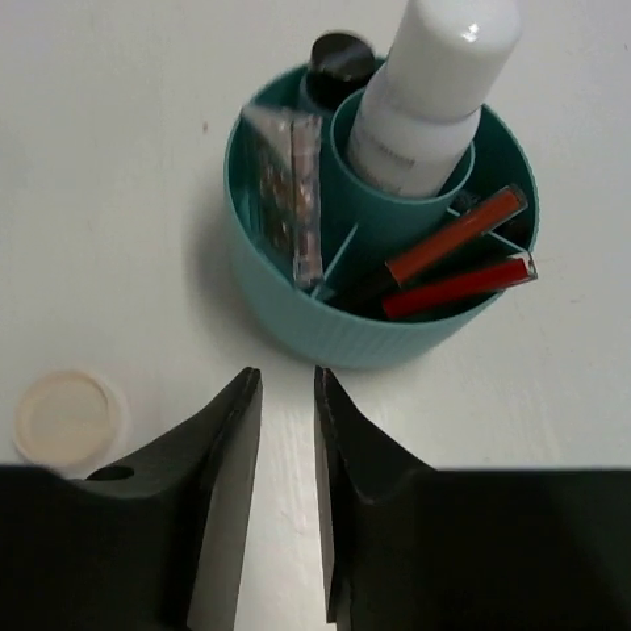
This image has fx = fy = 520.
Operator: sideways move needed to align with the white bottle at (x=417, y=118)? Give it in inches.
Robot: Right 1.7 inches
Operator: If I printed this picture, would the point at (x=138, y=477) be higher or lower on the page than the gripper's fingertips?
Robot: Lower
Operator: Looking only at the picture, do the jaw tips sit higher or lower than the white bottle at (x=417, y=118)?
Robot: Lower
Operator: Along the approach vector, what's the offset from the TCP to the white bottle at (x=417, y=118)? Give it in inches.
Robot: About 3.2 inches
